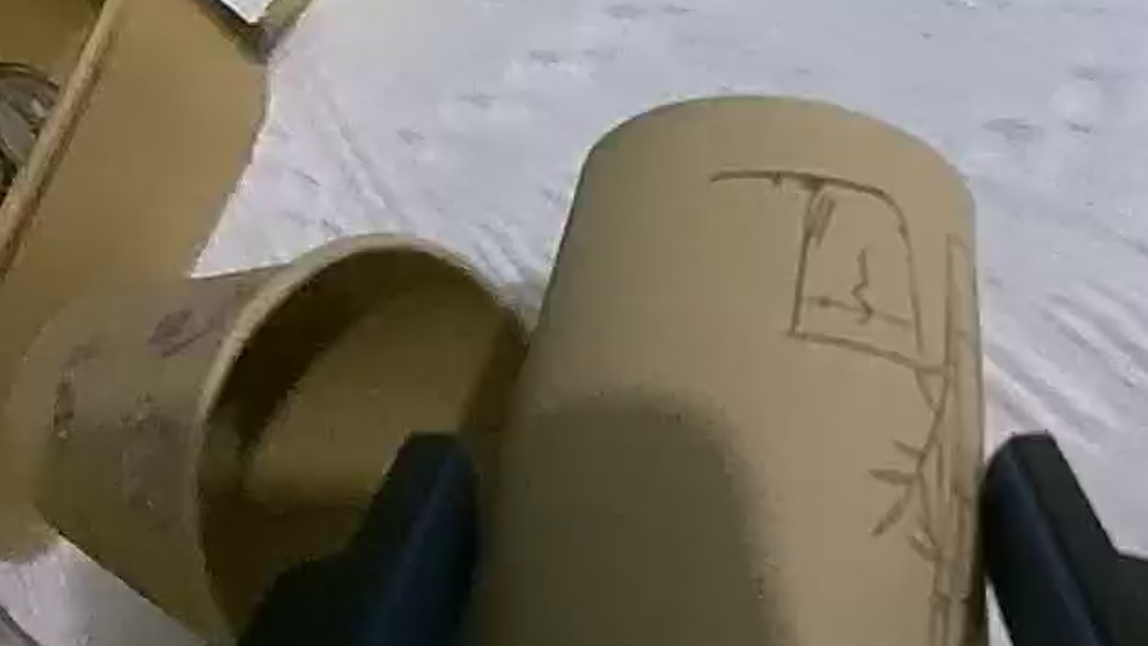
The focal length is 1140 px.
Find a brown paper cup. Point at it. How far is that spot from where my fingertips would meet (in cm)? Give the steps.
Where the fingertips would meet: at (719, 463), depth ≈ 13.1 cm
Brown paper cup: at (720, 645), depth ≈ 9.1 cm
Ahead = object depth − fingertip depth = 9.1 − 13.1 = -4.0 cm
Right of the fingertips ≈ 0.0 cm
Down from the fingertips ≈ 0.6 cm
Distance = √(ahead² + right² + down²) = √((-4.0)² + 0.0² + 0.6²) = 4.0 cm
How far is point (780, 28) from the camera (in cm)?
21.8
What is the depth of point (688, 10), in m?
0.228
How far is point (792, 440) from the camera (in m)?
0.103
